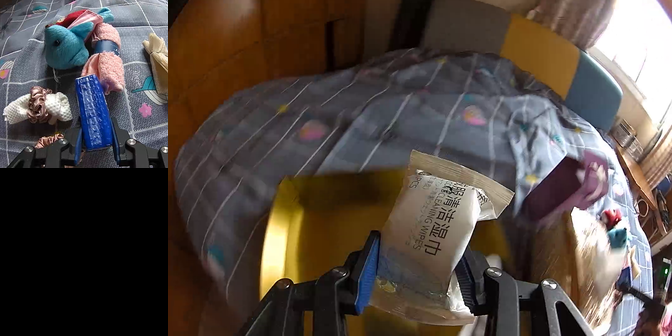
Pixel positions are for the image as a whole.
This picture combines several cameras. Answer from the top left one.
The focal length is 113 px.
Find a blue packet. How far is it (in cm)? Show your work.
Position in the image: (94, 110)
Opposite edges: (80, 114), (108, 110)
Size in pixels = sqrt((108 - 80)^2 + (114 - 110)^2) = 28 px
Real size ≈ 2.7 cm
Distance from the camera = focal length * real size / size in pixels = 113 * 2.7 / 28 = 10.9 cm
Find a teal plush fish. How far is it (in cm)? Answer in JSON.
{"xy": [65, 46], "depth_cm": 14.1}
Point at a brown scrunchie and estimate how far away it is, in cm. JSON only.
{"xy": [38, 108], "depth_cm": 12.4}
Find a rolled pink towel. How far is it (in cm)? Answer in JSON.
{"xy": [108, 57], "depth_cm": 14.6}
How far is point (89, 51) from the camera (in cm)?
16.7
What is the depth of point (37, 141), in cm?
13.8
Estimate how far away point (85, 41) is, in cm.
16.3
